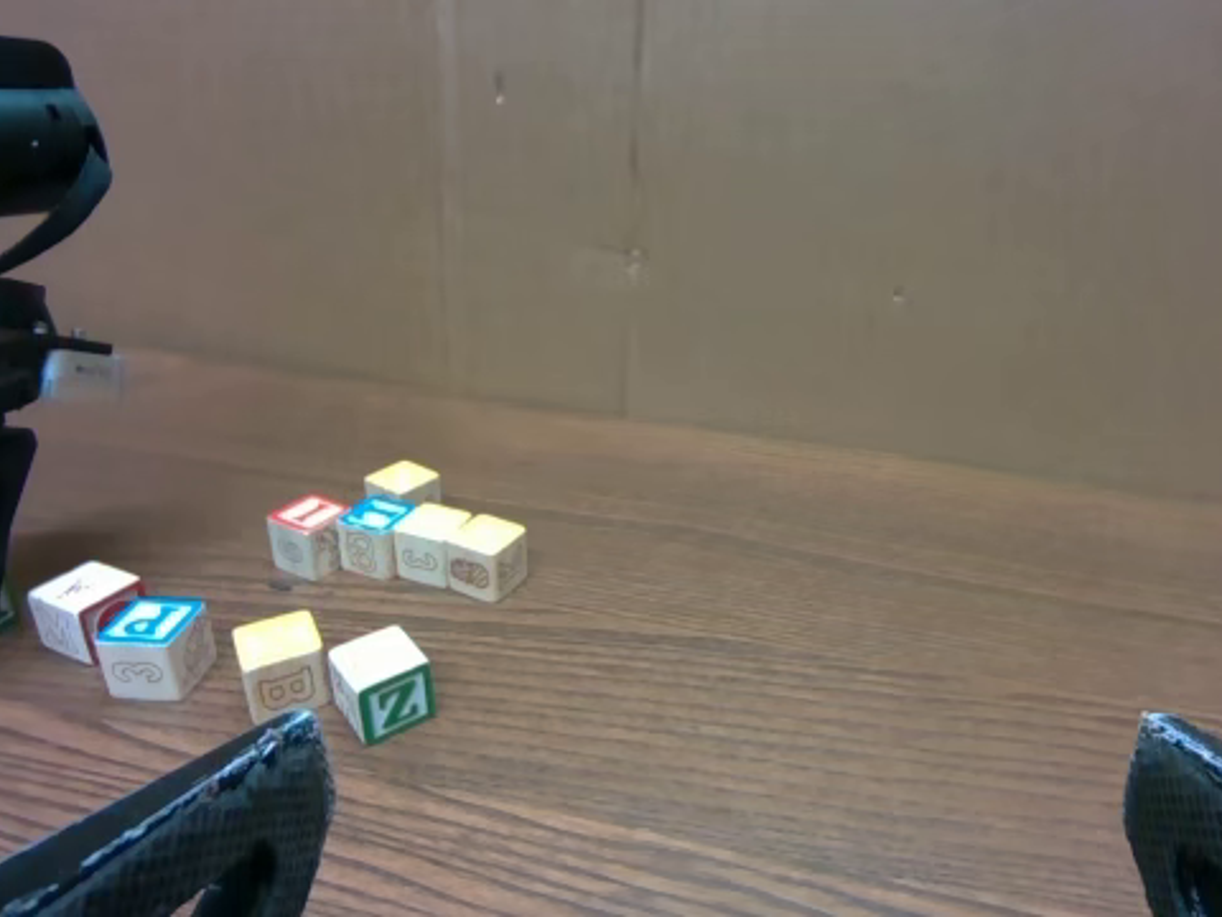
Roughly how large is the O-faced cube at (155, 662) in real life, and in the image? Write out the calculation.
Actual size: about 4.2 cm
Edges: (155, 597), (155, 699)
Size in the image = 699 - 597 = 102 px
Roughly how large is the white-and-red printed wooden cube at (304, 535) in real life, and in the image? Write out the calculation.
Actual size: about 4.2 cm
Edges: (301, 576), (308, 495)
Size in the image = sqrt((308 - 301)^2 + (576 - 495)^2) = 81 px
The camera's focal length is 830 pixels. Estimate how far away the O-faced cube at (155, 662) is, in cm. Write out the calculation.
Depth = focal length * actual size / size in the image = 830 * 4.2 / 102 = 34.2 cm
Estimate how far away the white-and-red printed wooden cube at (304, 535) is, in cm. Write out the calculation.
Depth = focal length * actual size / size in the image = 830 * 4.2 / 81 = 43.0 cm
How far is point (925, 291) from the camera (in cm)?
57.4
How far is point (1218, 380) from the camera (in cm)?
56.4
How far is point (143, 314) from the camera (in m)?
0.70
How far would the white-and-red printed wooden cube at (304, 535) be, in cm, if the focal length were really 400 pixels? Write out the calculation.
Depth = focal length * actual size / size in the image = 400 * 4.2 / 81 = 20.7 cm
